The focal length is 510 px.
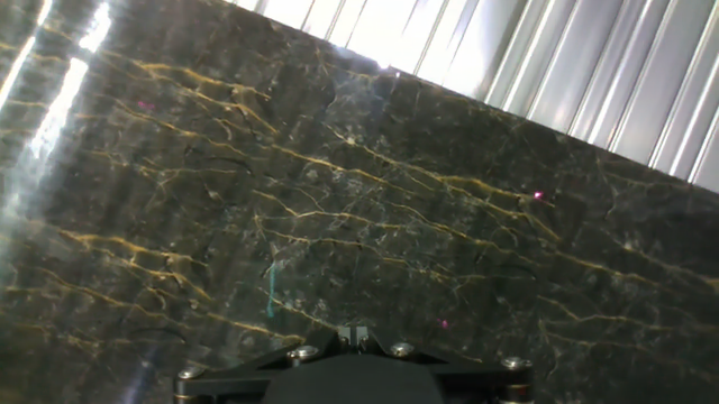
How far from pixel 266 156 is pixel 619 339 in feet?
1.125

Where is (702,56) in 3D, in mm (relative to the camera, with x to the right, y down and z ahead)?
(304, -126, 455)

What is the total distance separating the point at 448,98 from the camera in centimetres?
43.3

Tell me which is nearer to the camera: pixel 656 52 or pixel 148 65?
pixel 148 65

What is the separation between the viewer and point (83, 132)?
41.1 centimetres

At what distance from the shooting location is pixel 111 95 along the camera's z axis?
1.355 feet

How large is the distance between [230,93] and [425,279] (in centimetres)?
22.5

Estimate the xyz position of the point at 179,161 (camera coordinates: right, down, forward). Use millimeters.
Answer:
(-150, -29, 416)

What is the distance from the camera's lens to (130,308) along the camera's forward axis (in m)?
0.412

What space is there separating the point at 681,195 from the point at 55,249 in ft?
1.736

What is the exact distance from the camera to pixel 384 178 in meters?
0.428

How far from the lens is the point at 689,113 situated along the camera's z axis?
454 mm

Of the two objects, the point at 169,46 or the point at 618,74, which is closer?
the point at 169,46

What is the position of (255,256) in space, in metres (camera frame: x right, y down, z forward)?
(-0.089, 0.049, 0.420)

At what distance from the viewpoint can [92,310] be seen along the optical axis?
16.15 inches

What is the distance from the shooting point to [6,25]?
1.338ft

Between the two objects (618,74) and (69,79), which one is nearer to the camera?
(69,79)

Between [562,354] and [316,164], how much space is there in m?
0.268

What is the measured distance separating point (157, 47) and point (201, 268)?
0.604 feet

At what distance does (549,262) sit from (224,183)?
0.933 feet

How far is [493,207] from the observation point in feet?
1.427
